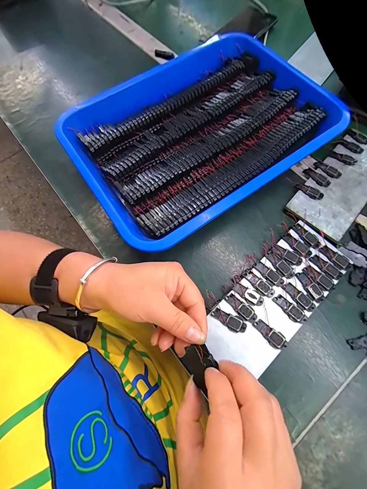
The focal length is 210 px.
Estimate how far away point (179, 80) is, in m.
0.302
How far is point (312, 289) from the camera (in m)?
0.244
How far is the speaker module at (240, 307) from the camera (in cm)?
24.2
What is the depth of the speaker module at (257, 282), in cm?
25.1
